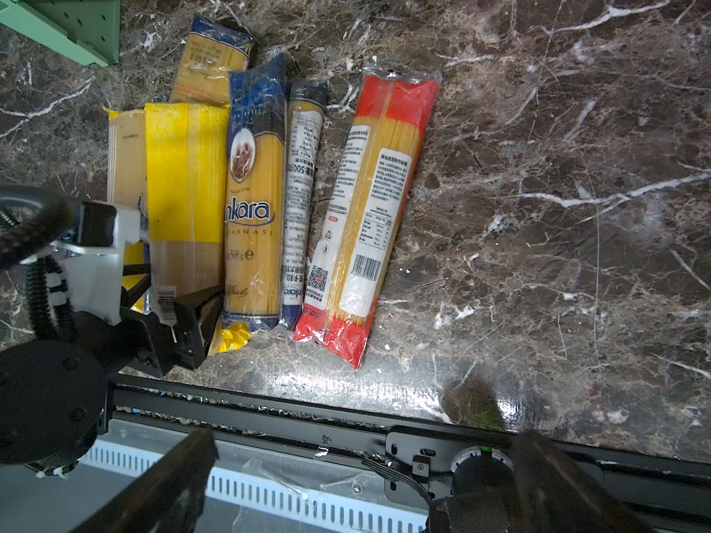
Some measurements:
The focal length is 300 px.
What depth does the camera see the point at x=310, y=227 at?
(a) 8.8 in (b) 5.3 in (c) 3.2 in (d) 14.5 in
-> d
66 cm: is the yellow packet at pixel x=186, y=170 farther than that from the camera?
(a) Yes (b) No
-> b
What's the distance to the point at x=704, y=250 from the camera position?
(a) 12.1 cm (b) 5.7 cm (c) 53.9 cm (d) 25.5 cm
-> d
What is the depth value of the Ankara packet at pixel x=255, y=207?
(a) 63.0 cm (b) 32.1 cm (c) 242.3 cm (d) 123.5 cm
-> b
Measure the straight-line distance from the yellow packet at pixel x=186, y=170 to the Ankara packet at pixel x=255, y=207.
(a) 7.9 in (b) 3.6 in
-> b
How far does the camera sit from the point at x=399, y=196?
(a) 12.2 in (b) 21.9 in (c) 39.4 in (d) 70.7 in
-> a
